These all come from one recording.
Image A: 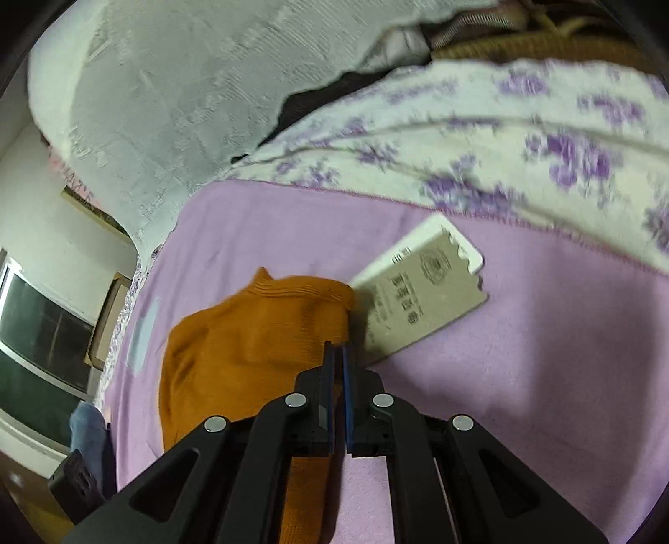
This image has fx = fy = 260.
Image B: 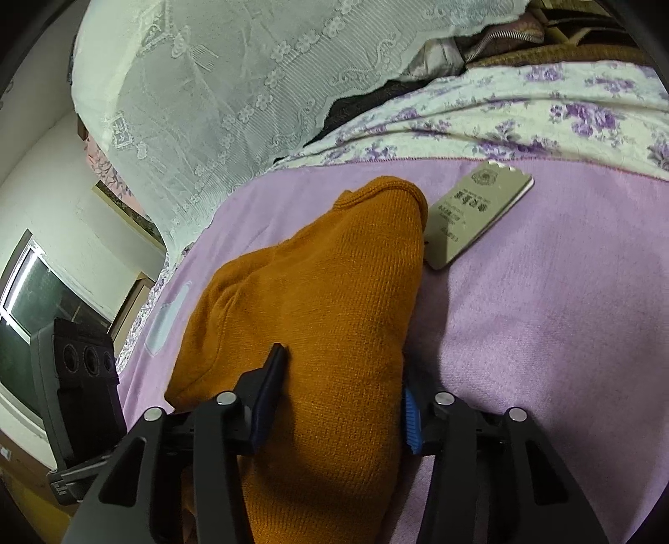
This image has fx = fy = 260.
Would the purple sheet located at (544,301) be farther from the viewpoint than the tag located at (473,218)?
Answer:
No.
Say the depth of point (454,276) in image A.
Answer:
11.7cm.
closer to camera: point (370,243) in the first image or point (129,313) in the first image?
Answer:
Point (370,243) in the first image.
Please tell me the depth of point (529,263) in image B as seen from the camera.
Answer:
9.5cm.
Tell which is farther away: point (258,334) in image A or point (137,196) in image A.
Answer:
Point (137,196) in image A.
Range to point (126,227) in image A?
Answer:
76.2cm.
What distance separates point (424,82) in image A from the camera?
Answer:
17.9cm.
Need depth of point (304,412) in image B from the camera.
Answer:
8.4cm.
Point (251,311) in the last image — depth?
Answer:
15.0cm.
